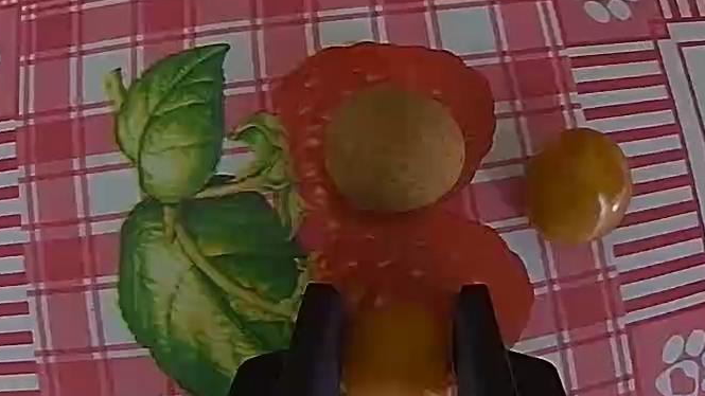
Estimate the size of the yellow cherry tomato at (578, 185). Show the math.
True span ≈ 2.3 cm
Opposite edges: (578, 128), (578, 243)
Span in the image = 243 - 128 = 115 px
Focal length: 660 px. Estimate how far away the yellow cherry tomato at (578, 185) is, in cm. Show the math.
Distance from the camera = focal length * true span / span in the image = 660 * 2.3 / 115 = 13.2 cm
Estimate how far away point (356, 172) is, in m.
0.121
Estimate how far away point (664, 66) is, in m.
0.151
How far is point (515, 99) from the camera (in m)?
0.144
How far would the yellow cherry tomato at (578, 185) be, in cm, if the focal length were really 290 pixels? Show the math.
Distance from the camera = focal length * true span / span in the image = 290 * 2.3 / 115 = 5.8 cm
